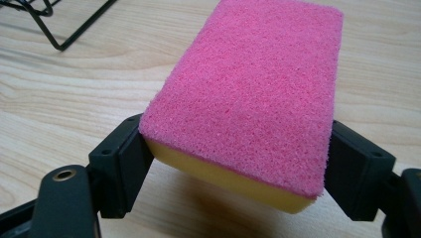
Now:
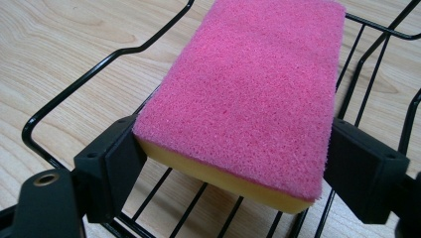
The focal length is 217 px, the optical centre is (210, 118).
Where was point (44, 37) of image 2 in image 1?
out of view
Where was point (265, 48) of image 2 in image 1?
moved
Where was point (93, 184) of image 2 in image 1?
on the gripper
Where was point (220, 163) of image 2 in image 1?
moved
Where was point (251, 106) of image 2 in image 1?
moved
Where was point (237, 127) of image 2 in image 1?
moved
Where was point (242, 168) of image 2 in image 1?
moved
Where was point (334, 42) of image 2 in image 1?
moved
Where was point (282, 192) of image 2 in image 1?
on the gripper
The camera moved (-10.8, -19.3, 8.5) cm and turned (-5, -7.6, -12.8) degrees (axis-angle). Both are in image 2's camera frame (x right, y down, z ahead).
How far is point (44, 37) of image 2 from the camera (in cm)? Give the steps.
Same point in image 1: out of view, so can't triangulate
Depth by eye ≈ 19.5 cm
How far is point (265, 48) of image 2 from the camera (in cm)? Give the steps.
Same point in image 1: it moved, so can't triangulate
Depth by eye ≈ 9.4 cm
